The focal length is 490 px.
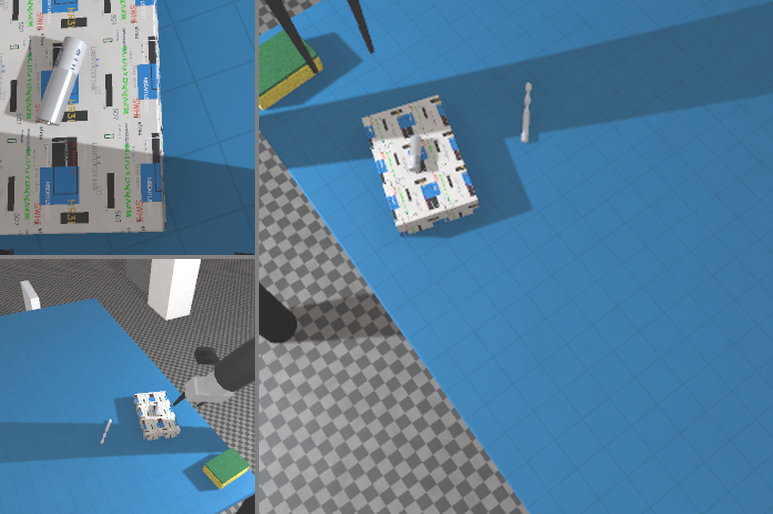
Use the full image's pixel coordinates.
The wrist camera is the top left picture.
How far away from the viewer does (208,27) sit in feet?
1.043

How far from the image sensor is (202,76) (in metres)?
0.313

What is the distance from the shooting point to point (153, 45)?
0.927 feet

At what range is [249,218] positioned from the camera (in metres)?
0.293

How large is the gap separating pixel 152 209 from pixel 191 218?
42 millimetres

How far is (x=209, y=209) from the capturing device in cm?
29.7

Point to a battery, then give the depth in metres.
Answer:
[61, 81], 0.271 metres

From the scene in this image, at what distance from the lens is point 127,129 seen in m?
0.276

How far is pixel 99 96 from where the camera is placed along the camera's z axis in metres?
0.281

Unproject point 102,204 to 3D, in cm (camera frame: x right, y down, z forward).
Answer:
(-1.4, 4.3, 27.0)

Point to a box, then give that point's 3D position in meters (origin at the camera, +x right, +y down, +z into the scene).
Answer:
(103, 106), at (-0.014, -0.012, 0.280)

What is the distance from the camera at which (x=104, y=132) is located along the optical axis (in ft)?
0.910

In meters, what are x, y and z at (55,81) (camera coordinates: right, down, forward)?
(-0.040, -0.026, 0.271)
